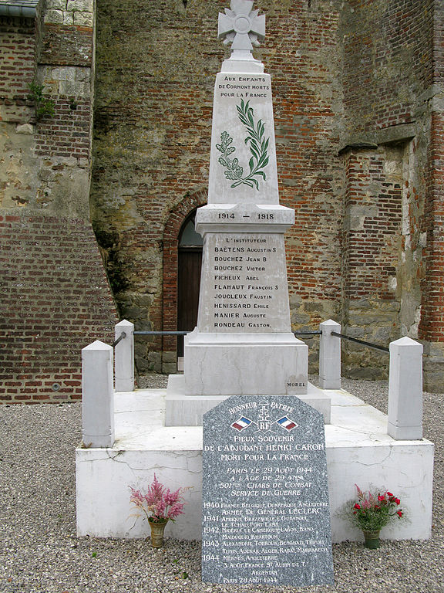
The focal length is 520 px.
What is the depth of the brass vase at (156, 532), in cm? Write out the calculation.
Opposite edges: (158, 521), (158, 548)
Real span ≈ 16.8 cm
Span in pixels = 548 - 521 = 27 px
Depth = focal length × real span / span in pixels = 520 × 16.8 / 27 = 323.6 cm
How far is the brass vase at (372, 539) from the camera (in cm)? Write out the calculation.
Opposite edges: (371, 531), (371, 549)
Real span ≈ 11.5 cm
Span in pixels = 549 - 531 = 18 px
Depth = focal length × real span / span in pixels = 520 × 11.5 / 18 = 332.2 cm
